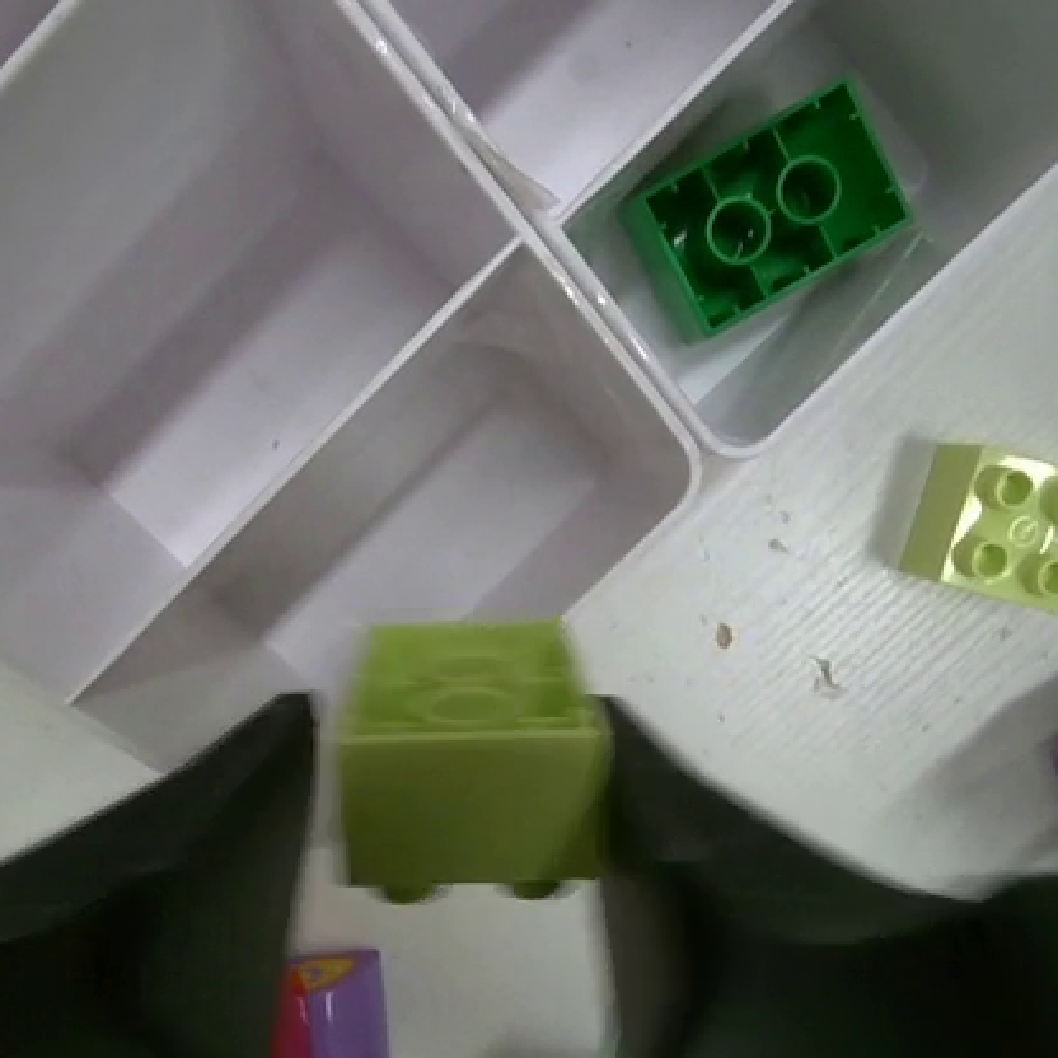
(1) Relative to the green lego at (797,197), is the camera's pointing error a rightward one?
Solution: no
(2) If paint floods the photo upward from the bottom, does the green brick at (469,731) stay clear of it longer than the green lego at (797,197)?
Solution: no
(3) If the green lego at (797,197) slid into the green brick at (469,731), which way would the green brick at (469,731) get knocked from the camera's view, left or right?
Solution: left
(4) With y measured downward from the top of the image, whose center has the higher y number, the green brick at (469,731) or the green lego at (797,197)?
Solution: the green brick
